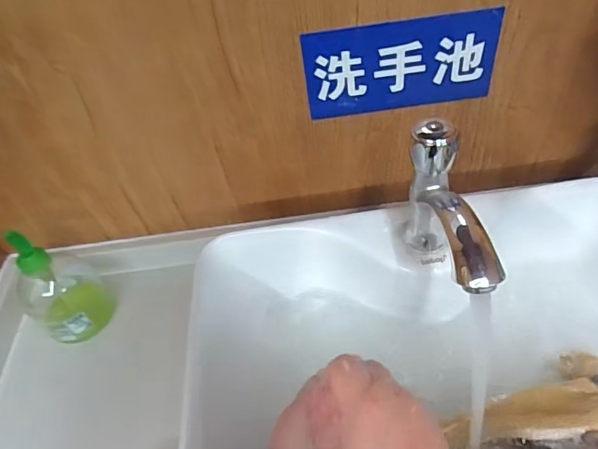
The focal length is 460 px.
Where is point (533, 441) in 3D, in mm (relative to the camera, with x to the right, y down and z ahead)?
(205, 189, 394)

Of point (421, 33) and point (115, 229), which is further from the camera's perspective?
point (115, 229)

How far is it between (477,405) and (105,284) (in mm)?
472

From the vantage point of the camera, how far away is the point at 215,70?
1.532 feet

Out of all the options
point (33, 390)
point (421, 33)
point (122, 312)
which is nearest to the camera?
point (421, 33)

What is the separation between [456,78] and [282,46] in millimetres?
188

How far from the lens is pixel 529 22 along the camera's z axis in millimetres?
447

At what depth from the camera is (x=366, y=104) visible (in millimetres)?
506

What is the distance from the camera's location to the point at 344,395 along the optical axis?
321mm

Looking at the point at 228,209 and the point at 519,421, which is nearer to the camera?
the point at 519,421

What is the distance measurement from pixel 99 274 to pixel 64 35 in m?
0.296

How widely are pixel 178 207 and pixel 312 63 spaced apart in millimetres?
258

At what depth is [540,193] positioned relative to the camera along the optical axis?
49.7cm

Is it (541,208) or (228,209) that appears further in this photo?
(228,209)

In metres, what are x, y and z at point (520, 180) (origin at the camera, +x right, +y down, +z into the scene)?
(0.299, -0.059, 0.611)

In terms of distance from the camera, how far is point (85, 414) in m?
0.576

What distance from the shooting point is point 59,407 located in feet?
1.857

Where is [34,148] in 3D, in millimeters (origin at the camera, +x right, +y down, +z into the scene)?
(-286, -82, 520)

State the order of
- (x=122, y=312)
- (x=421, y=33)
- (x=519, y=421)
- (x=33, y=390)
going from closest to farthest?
(x=519, y=421) < (x=421, y=33) < (x=33, y=390) < (x=122, y=312)

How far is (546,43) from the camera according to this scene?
468mm

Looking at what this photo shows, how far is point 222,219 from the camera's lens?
0.625m

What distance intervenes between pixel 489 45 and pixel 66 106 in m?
0.434

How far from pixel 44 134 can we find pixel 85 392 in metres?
0.312
